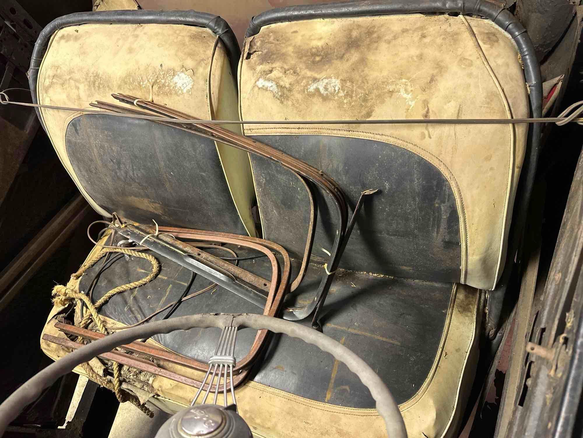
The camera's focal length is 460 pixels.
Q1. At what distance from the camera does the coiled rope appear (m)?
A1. 0.987

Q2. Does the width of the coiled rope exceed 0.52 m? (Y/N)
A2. N

